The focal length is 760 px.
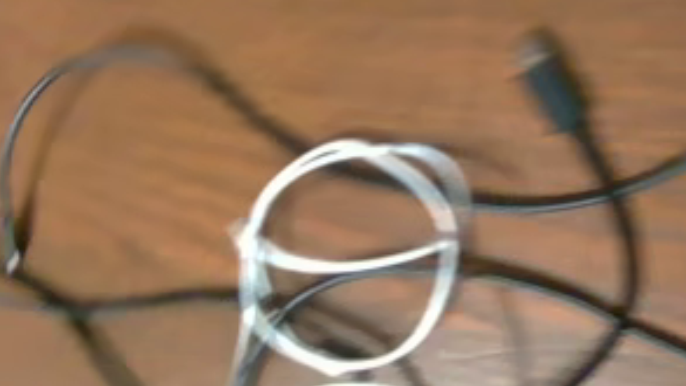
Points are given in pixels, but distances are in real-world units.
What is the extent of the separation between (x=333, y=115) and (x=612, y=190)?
12.7 cm

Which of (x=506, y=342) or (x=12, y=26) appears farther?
(x=12, y=26)

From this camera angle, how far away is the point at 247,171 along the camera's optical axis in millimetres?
364

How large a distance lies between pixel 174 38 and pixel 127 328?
0.482 ft

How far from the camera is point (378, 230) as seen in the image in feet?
1.083

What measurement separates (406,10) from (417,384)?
0.527ft

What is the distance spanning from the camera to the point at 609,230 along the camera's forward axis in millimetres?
284

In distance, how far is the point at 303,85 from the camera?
353 mm

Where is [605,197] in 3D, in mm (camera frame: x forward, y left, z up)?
(286, -102, -2)

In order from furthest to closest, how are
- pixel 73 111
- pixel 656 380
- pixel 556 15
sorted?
1. pixel 73 111
2. pixel 556 15
3. pixel 656 380

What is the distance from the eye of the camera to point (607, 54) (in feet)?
0.948

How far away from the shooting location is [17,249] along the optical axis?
1.411 feet

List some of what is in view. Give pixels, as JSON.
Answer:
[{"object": "white cable", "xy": [352, 246]}]

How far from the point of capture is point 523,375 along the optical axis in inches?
11.68

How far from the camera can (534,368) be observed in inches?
11.61

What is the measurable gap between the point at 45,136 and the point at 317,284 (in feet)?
0.603

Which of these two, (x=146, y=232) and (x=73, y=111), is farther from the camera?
(x=73, y=111)

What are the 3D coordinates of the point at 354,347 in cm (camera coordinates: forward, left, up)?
(33.2, -0.6, -6.7)
